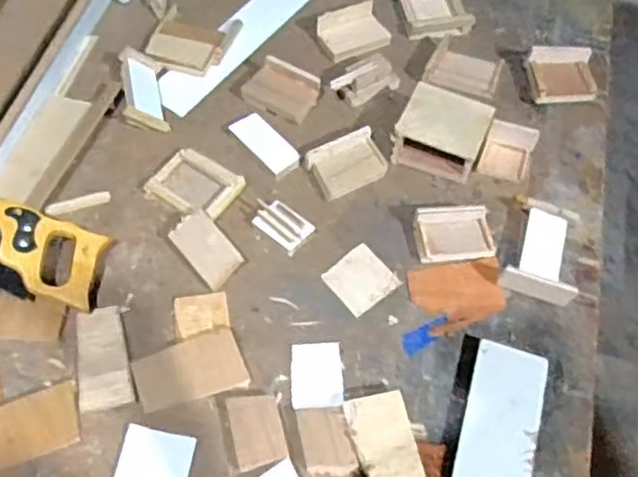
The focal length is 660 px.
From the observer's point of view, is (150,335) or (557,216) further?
(557,216)

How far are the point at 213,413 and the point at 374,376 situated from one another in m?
0.177

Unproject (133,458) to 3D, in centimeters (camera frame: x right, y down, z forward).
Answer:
(-18.8, 22.3, 66.9)

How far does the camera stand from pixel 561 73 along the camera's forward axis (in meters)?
0.914

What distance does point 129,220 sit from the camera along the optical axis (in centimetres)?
80.9

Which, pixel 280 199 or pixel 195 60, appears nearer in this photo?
pixel 280 199

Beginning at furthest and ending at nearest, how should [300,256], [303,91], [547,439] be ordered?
[303,91], [300,256], [547,439]

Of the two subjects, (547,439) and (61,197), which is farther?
(61,197)

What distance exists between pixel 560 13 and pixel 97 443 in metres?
0.883

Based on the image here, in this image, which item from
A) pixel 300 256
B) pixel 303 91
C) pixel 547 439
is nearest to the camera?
pixel 547 439

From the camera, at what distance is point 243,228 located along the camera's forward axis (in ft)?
2.625

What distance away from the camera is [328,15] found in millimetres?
954

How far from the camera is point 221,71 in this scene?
921mm

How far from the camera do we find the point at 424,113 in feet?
2.688

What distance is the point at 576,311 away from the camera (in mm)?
767

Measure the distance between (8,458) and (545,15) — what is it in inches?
36.76

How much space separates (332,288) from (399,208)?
14.3 centimetres

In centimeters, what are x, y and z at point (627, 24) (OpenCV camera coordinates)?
(106.5, -74.1, 230.6)

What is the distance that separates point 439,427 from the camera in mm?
698

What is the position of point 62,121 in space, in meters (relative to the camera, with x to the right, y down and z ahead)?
(-0.338, -0.154, 0.850)

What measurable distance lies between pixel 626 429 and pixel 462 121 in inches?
40.08

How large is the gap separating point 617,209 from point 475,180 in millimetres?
1173

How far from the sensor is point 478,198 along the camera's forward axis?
83.7 centimetres
